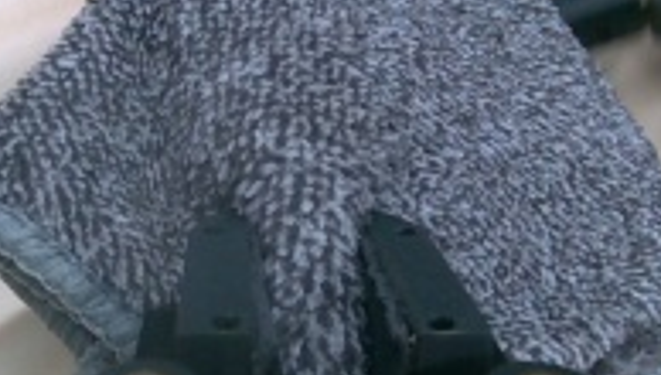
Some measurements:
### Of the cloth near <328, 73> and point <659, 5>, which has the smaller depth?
cloth near <328, 73>

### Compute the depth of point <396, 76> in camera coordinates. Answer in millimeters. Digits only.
130

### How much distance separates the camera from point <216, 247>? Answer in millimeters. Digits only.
90

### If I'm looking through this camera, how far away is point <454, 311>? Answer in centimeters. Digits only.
7.8

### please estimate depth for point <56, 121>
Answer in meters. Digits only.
0.119

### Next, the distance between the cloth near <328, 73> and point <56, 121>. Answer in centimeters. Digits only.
4.6

